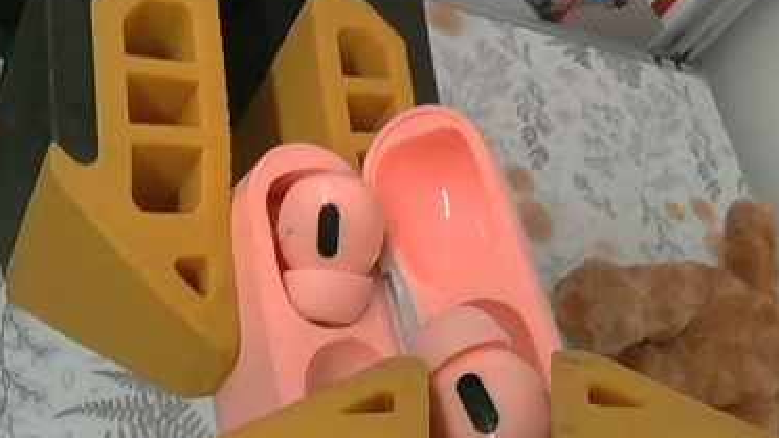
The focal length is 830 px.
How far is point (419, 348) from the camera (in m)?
0.095
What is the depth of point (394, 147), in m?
0.129
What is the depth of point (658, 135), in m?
0.820
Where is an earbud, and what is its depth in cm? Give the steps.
Position in the image: (331, 219)
Edges: (329, 172), (329, 323)
Size in the image = 323 - 172 = 151 px
Real size ≈ 2.1 cm
Distance from the camera = focal length × real size / size in the image = 830 × 2.1 / 151 = 11.5 cm
